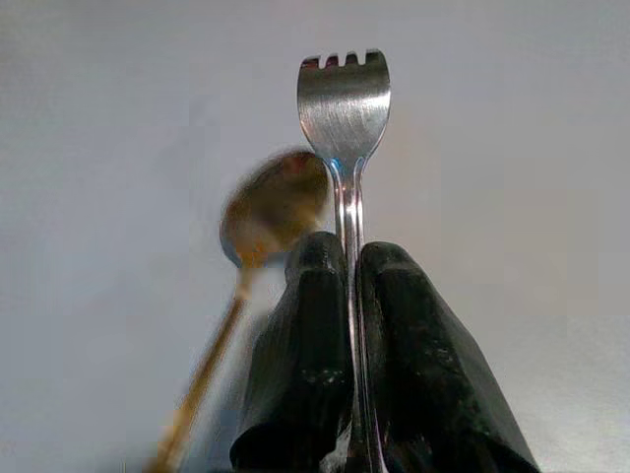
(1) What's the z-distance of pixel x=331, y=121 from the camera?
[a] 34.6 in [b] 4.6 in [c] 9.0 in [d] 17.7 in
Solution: [b] 4.6 in
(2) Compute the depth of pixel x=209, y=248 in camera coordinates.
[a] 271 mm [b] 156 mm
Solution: [b] 156 mm
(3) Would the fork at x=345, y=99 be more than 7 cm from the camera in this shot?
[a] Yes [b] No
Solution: [a] Yes
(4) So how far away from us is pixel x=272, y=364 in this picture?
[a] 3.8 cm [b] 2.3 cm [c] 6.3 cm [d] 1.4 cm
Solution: [c] 6.3 cm
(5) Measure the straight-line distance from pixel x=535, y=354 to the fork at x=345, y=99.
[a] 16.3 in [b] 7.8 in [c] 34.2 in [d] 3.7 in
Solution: [d] 3.7 in
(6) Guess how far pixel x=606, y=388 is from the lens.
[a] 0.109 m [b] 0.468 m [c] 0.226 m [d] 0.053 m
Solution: [a] 0.109 m
